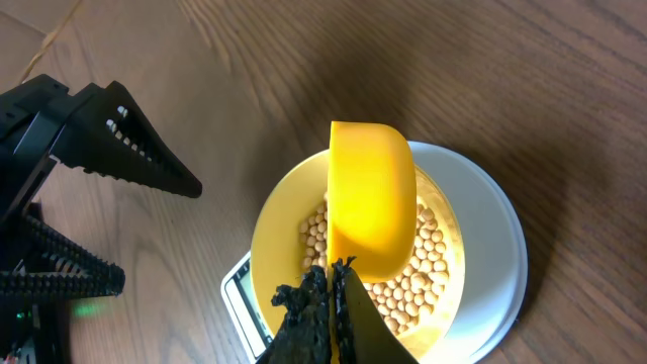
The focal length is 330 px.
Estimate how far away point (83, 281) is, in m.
0.208
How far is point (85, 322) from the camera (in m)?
0.390
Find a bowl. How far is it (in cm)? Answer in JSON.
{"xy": [295, 198], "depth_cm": 20.4}
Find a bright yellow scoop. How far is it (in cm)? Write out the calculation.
Position in the image: (371, 172)
Endpoints: (370, 281), (373, 123)
Apparent size = √((373 − 370)² + (281 − 123)²) = 158 px
Physical size ≈ 5.9 cm
Distance from the camera = focal length × physical size ÷ apparent size = 330 × 5.9 ÷ 158 = 12.3 cm
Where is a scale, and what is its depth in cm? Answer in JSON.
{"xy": [483, 211], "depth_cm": 18.3}
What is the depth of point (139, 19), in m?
0.525
